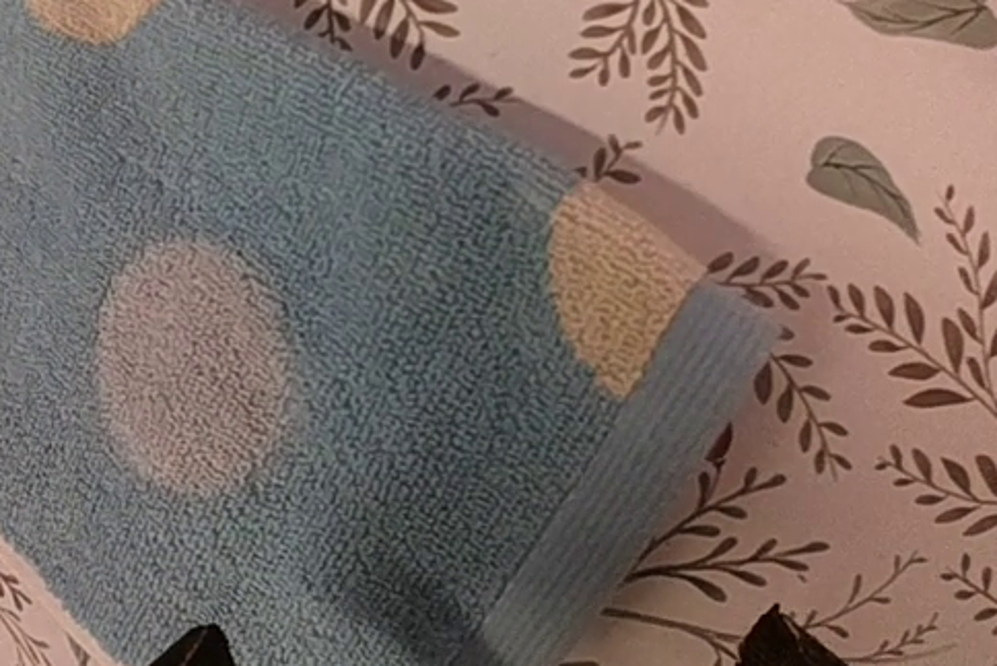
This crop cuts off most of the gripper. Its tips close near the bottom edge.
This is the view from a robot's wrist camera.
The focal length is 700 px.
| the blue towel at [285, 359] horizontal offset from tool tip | Left by 0.034 m |
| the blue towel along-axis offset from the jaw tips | 0.038 m |
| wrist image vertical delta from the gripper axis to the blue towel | Up by 0.030 m |
